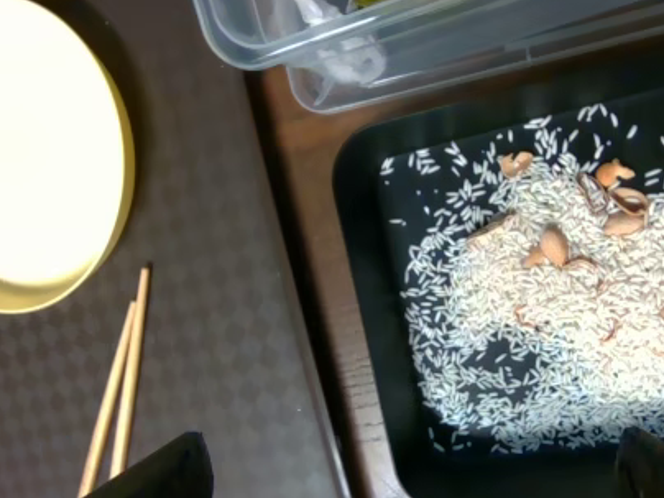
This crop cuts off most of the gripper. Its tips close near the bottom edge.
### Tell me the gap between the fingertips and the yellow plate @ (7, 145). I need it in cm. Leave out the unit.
36.3

